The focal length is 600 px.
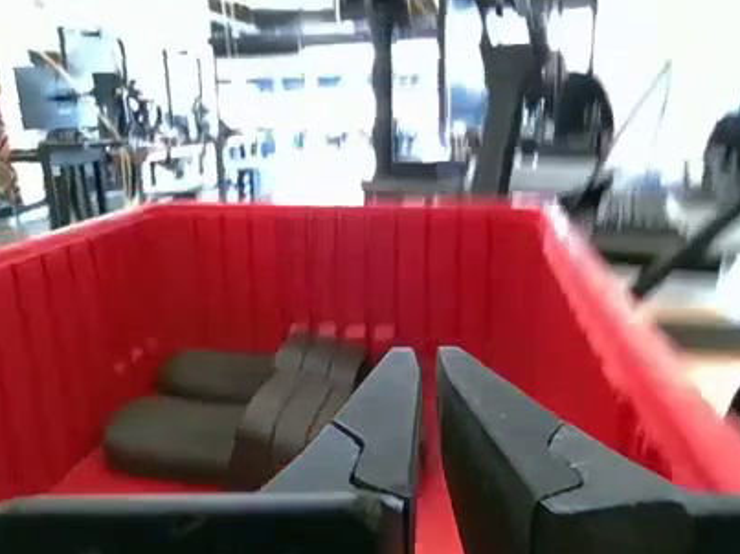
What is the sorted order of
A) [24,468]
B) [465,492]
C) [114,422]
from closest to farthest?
[465,492] < [24,468] < [114,422]

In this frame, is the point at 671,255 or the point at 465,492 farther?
the point at 671,255

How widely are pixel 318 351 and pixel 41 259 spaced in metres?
0.269

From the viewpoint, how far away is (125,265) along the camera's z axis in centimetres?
59.9

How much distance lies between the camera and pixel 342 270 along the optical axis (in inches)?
25.80

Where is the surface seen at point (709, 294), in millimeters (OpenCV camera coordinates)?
(543, 28, 947)

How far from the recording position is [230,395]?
607mm

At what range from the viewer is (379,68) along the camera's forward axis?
1404 mm

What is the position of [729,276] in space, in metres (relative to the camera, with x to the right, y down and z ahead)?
(0.619, -0.002, 1.016)

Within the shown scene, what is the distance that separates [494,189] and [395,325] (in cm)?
26.0

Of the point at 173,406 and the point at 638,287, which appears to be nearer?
the point at 173,406

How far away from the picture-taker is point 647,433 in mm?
197

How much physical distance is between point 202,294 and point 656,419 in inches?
22.41

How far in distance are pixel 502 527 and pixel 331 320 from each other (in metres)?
0.603

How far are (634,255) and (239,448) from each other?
32.37 inches

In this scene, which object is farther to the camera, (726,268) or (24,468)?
(726,268)

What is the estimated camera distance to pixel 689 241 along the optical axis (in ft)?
2.502

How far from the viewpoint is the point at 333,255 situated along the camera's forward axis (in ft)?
2.141

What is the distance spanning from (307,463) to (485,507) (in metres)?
0.027

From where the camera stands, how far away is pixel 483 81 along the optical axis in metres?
0.810

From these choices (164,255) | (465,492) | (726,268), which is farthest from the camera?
(726,268)

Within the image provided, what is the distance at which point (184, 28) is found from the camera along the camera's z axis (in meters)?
6.023

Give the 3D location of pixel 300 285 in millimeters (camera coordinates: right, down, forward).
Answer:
(-78, 9, 667)
